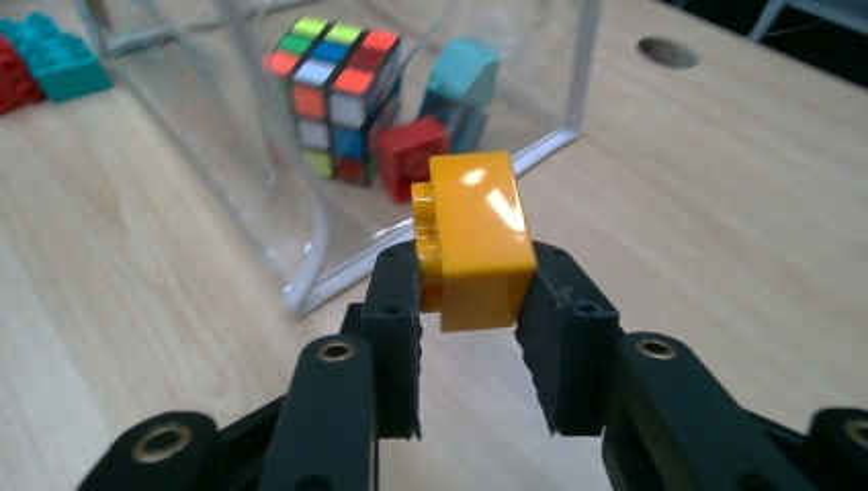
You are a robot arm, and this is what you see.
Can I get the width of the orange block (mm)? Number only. 25
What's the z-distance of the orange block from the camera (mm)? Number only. 94
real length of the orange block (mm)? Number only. 43
